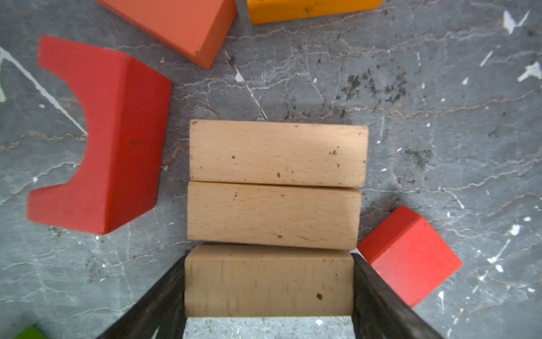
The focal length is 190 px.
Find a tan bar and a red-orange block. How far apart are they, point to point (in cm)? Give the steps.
Tan bar: pixel (279, 153), depth ≈ 8.0 cm
Red-orange block: pixel (405, 251), depth ≈ 8.3 cm
Difference in the image plane ≈ 6.8 cm
Depth difference = 8.3 - 8.0 = 0.3 cm
Straight-line distance = sqrt(difference in the image plane^2 + depth difference^2) = sqrt(6.8^2 + 0.3^2) = 6.8 cm
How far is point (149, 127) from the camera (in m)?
0.08
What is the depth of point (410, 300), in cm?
8.5
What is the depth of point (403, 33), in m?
0.09
